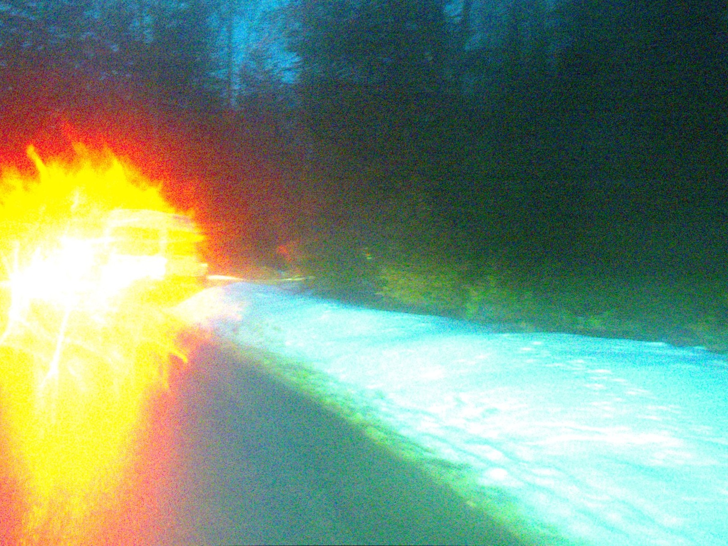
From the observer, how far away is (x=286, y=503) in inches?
363

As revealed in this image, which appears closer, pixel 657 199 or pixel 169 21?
pixel 657 199

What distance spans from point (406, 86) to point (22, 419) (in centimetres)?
2068

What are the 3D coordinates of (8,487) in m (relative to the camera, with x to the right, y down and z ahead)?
(-2.19, 1.31, 9.57)

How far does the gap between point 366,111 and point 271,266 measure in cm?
3891

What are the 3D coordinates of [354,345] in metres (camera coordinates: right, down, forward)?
(-0.12, 0.90, 19.50)

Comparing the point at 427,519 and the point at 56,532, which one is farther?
the point at 427,519

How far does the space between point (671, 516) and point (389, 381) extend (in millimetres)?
7755

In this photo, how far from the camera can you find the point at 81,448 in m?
11.6

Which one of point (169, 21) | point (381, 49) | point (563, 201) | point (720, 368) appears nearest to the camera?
point (720, 368)

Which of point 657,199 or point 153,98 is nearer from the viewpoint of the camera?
point 657,199

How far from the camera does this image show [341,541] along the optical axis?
8.09 meters

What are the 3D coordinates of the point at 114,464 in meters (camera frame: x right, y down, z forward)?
(-1.71, 1.30, 10.64)

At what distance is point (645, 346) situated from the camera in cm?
1598

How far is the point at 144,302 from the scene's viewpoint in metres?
26.0

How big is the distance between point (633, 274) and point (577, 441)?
9.61 m

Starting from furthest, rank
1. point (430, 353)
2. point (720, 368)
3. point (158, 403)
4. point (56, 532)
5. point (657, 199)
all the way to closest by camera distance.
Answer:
point (657, 199) → point (430, 353) → point (158, 403) → point (720, 368) → point (56, 532)

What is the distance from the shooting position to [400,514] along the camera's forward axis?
8.79m

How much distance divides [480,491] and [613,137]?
11.4 meters

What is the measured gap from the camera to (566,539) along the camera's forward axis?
8059 millimetres

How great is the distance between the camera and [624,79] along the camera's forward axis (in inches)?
787

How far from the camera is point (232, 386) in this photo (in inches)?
640

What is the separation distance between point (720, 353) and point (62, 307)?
12.9m
